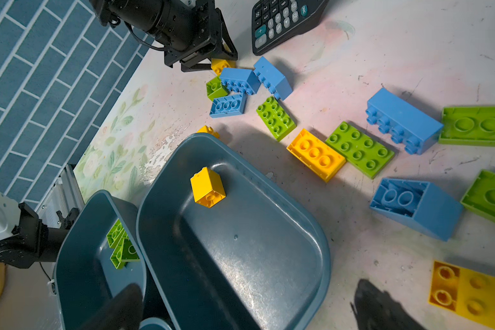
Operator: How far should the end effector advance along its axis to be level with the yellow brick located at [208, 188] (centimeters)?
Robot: 18.8 cm
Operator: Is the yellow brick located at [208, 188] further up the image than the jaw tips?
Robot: yes
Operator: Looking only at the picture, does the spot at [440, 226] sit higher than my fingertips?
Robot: yes
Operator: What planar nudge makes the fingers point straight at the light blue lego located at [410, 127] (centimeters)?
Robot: right 15.5 cm / up 3.1 cm
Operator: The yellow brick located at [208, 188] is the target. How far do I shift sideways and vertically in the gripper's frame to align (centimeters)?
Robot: left 4.4 cm / down 6.7 cm
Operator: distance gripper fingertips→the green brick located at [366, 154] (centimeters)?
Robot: 19.8 cm
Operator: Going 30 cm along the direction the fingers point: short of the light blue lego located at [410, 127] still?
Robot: no
